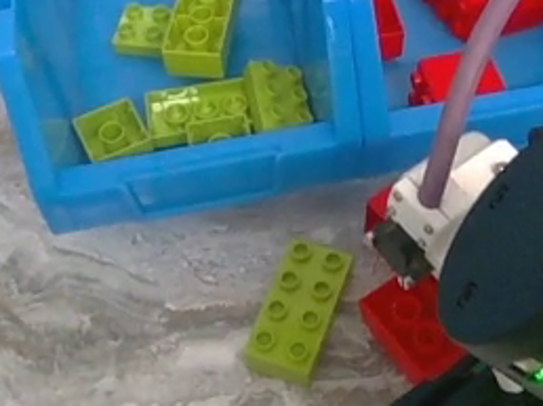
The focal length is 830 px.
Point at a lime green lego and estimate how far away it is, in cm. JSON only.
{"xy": [299, 308], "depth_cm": 38.1}
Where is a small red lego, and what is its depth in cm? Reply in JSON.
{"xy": [396, 24], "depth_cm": 47.4}
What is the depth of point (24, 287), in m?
0.408
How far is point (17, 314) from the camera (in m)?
0.401
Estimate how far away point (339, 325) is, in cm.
39.7
